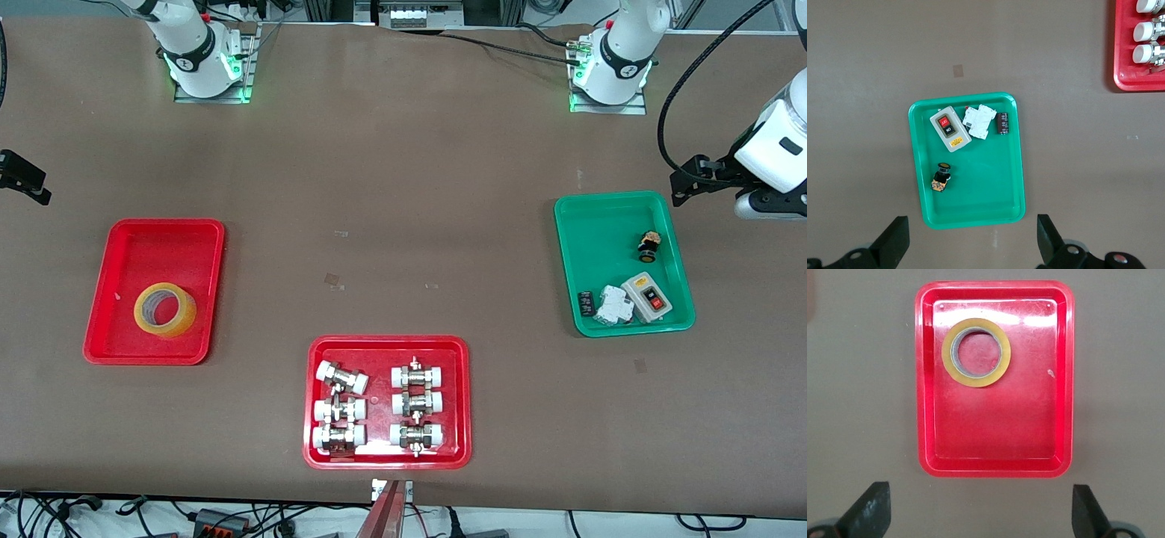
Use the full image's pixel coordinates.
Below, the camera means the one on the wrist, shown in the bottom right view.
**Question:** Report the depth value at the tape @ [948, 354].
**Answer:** 50.2 centimetres

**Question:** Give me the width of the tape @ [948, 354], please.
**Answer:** 11.1 centimetres

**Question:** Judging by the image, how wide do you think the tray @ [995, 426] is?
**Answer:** 26.5 centimetres

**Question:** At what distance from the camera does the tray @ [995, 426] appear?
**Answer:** 55.9 centimetres

